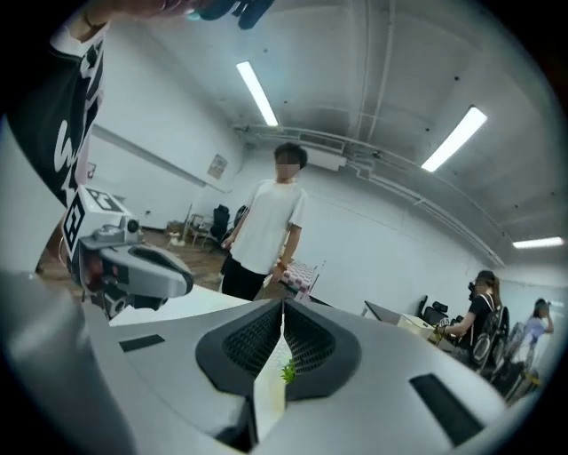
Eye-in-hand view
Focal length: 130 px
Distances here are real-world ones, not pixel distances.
Can you measure pixel (341, 208) to pixel (311, 165)?
Around 1.21 m
What depth does the camera see pixel (384, 287) at?
Around 2.26 m
What's the depth to pixel (381, 140)?
Around 1.99 m
How far from the camera would you say pixel (271, 281) is?
Around 0.92 m
Give the depth of pixel (311, 165) relative to the camera.
Around 2.91 m
